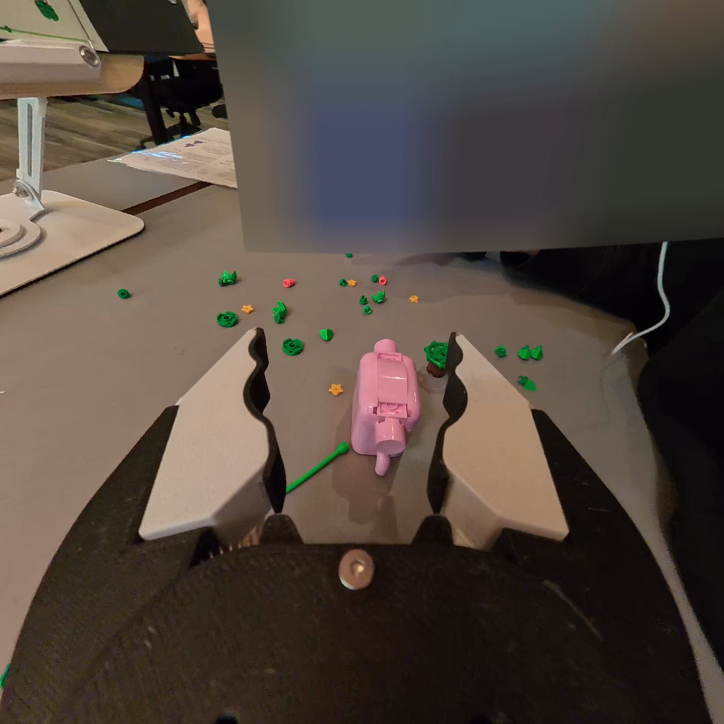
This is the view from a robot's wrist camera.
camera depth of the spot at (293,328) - 10 inches.
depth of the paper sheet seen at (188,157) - 20 inches.
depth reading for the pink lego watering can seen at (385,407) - 6 inches.
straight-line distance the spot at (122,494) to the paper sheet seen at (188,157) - 25 inches.
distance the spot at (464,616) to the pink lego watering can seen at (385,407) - 5 inches.
